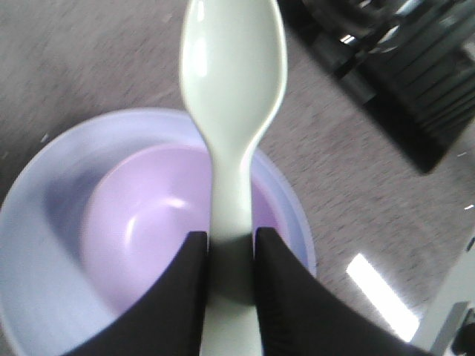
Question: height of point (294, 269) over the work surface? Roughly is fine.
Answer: About 20 cm.

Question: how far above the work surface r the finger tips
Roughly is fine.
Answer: About 17 cm.

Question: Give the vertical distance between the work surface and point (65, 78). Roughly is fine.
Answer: About 0 cm.

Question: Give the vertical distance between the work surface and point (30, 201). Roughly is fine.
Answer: About 2 cm.

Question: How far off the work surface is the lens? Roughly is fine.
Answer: About 28 cm.

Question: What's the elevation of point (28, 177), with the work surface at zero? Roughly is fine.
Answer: About 3 cm.

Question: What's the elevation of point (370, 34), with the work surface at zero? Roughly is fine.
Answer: About 2 cm.

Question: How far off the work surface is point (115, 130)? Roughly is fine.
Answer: About 2 cm.

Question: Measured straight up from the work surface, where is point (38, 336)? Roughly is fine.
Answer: About 2 cm.

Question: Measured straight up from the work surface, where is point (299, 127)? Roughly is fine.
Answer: About 0 cm.

